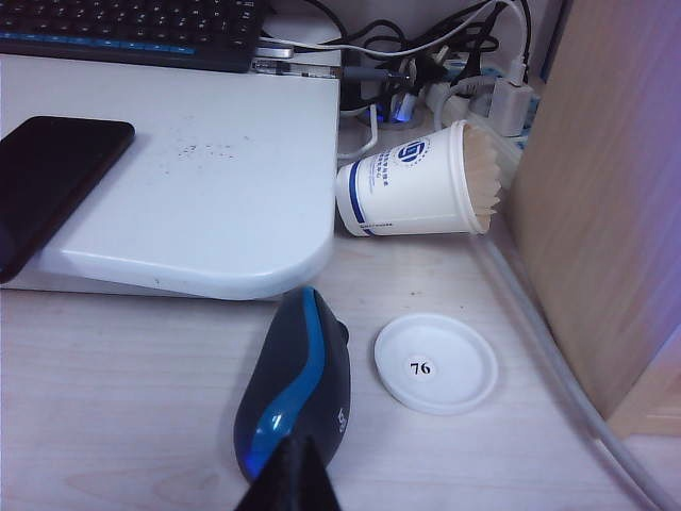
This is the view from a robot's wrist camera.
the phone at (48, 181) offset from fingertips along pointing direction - 19 centimeters
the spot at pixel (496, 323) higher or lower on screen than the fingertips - Higher
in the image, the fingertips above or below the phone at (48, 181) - Below
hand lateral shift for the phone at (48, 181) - Left by 17 centimeters
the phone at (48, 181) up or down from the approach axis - Down
